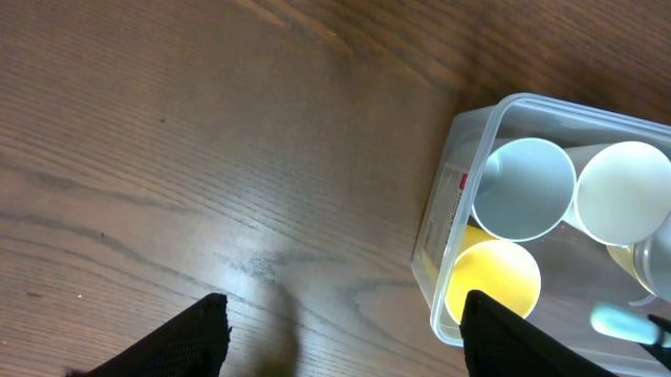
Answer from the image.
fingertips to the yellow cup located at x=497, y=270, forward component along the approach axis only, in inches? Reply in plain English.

The yellow cup located at x=497, y=270 lies ahead of the gripper tips, along the gripper axis, by 6.0 inches.

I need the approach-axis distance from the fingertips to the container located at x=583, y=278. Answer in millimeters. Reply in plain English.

The forward offset of the container located at x=583, y=278 from the gripper's fingertips along the tool axis is 213 millimeters.

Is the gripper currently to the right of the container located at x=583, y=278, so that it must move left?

Nope

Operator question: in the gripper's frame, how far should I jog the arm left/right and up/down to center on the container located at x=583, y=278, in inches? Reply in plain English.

To center the container located at x=583, y=278 on the tool axis, the gripper moves 10.3 inches to the right and 6.8 inches down.

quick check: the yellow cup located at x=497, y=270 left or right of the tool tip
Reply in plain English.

To grasp the yellow cup located at x=497, y=270, the jaws have to slide right.

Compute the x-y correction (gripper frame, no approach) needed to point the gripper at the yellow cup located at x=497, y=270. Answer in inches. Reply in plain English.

The sideways and vertical offset from the gripper's axis to the yellow cup located at x=497, y=270 is 5.2 inches to the right and 4.5 inches down.

